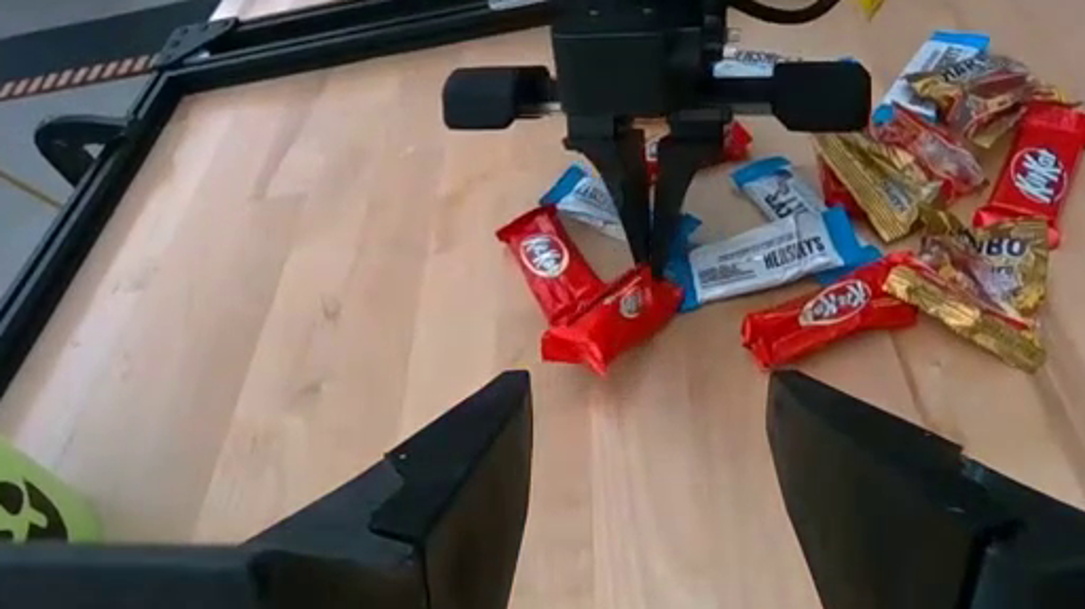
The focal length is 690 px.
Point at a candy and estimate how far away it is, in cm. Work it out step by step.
Position in the image: (849, 307)
Edges: (743, 343), (887, 295)
Size in pixels = sqrt((887 - 743)**2 + (343 - 295)**2) = 152 px
Physical size ~ 6.8 cm
Depth = focal length * physical size / size in pixels = 690 * 6.8 / 152 = 30.9 cm
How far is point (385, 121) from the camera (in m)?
0.498
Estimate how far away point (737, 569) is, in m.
0.261
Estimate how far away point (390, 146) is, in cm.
47.7
